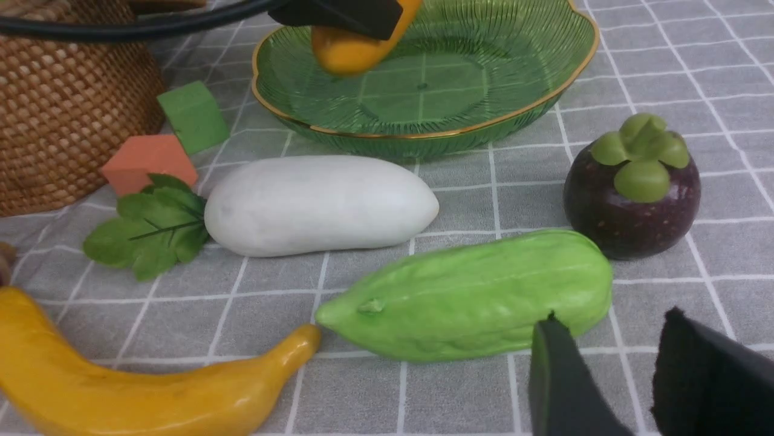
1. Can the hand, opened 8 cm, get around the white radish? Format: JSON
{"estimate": true}
